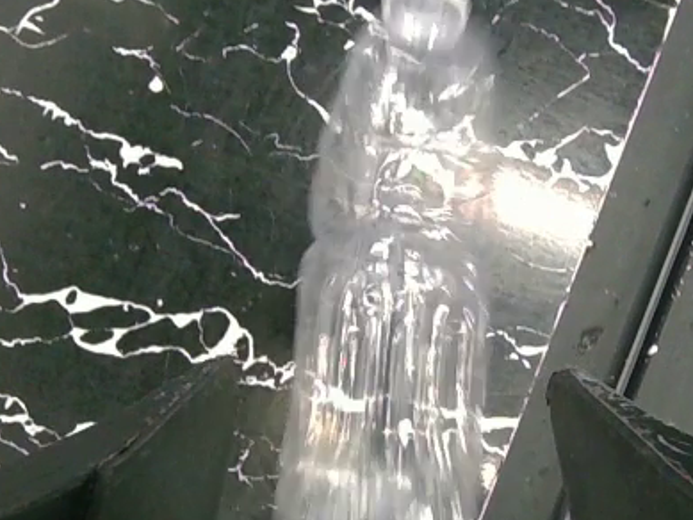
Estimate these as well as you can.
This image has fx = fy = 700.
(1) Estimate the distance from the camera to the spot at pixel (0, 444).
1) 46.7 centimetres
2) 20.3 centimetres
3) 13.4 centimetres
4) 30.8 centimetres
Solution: 4
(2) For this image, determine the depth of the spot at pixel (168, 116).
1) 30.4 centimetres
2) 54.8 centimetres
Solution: 1
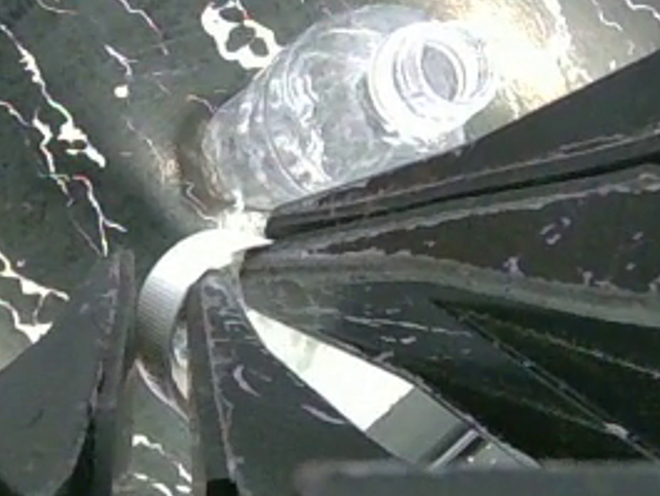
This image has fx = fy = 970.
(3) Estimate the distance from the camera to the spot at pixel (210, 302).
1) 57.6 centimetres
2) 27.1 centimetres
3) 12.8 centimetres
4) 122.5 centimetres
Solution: 3
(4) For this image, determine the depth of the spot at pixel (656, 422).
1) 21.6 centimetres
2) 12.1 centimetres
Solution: 2
